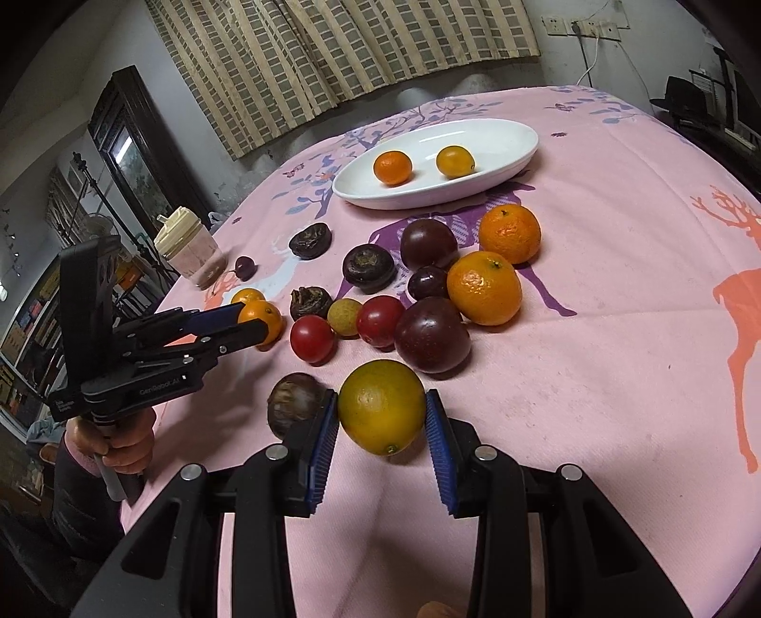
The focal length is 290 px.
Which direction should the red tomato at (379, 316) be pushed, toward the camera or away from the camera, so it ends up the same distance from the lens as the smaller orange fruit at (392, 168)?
Away from the camera.
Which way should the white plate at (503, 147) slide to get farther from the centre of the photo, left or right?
Right.
